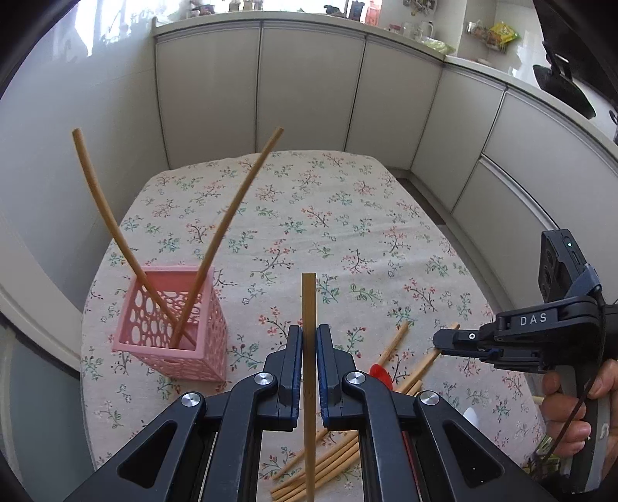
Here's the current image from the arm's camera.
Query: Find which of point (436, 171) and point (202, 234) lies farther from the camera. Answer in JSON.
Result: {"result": "point (436, 171)"}
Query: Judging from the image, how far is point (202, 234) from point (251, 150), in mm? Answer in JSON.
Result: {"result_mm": 729}
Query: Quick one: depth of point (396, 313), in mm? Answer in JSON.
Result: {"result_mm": 294}
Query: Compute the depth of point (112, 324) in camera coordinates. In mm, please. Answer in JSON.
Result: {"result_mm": 221}
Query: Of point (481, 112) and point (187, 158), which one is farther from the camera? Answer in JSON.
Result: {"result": "point (187, 158)"}
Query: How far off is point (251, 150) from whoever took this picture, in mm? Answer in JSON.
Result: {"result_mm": 905}
